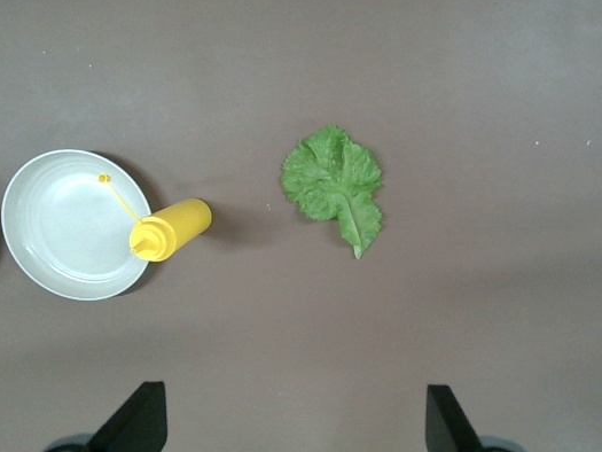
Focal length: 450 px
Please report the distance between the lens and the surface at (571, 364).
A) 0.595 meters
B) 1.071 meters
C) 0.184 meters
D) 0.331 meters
A
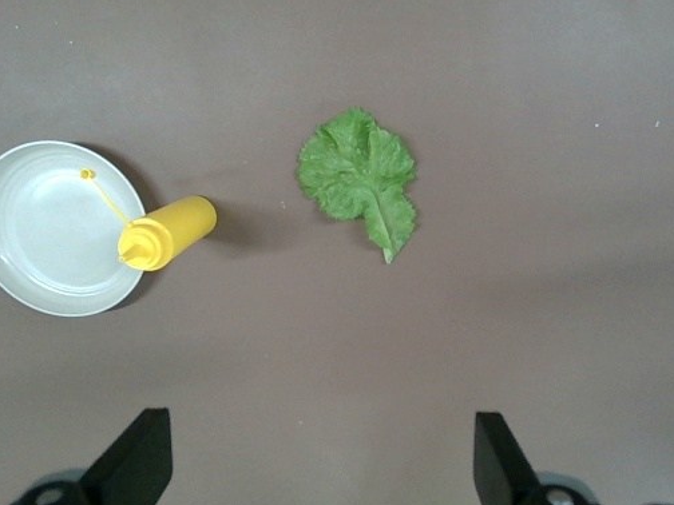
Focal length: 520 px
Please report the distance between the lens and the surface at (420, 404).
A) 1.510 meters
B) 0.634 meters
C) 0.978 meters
B
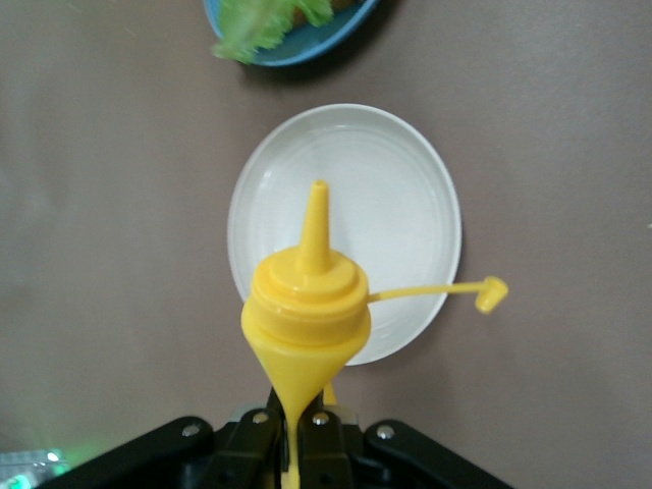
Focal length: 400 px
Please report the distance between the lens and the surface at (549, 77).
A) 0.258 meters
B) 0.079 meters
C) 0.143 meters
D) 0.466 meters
A
